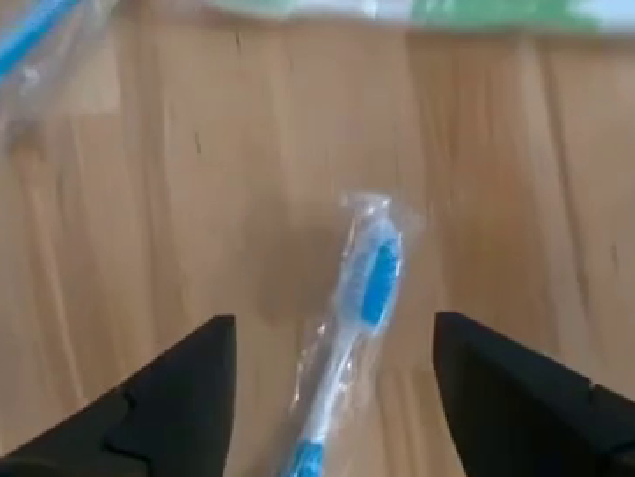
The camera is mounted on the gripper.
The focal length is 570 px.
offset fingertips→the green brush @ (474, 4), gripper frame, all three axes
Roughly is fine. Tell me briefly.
It's 2 in right, 2 in up and 4 in forward.
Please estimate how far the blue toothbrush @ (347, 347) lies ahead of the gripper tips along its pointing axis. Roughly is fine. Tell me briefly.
2 in or so.
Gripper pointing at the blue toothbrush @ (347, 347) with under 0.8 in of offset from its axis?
No.
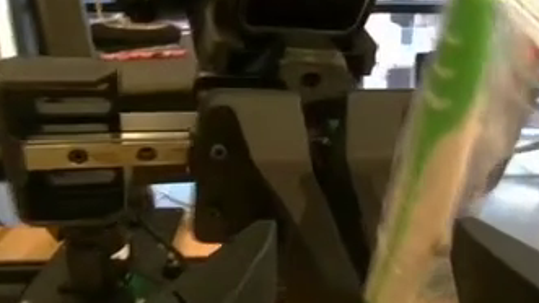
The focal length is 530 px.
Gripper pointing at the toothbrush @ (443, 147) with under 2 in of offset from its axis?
Yes.
